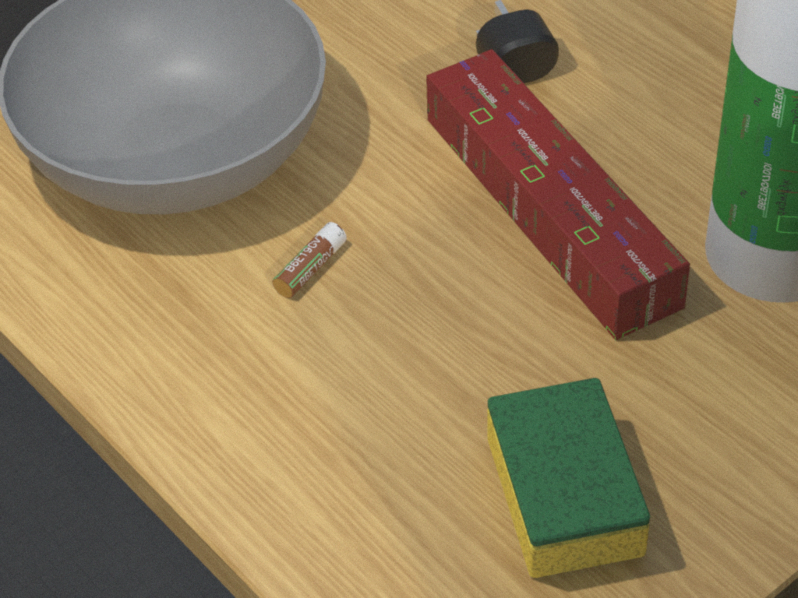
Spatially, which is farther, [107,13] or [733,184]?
[107,13]

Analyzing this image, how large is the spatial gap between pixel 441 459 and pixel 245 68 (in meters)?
0.303

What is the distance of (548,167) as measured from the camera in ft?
3.385

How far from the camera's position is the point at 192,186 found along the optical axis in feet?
3.287

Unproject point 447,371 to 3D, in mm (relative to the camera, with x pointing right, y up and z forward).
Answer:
(25, -38, 985)

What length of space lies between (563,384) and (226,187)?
217 mm

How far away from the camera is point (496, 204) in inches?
41.97

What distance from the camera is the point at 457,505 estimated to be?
92.8 cm

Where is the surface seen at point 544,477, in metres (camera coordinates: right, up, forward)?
(0.069, -0.085, 0.896)

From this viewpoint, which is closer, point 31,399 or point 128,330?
point 128,330

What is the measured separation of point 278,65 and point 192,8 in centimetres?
6.7

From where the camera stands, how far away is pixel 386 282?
40.50 inches

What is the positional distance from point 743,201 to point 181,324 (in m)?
0.304

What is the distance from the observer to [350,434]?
37.76 inches

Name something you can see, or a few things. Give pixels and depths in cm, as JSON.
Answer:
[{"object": "battery", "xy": [309, 260], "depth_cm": 102.3}, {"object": "bowl", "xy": [162, 97], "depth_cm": 112.7}]

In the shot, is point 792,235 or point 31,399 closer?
point 792,235

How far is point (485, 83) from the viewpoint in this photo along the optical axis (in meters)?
1.079

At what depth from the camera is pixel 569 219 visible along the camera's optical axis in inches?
39.57
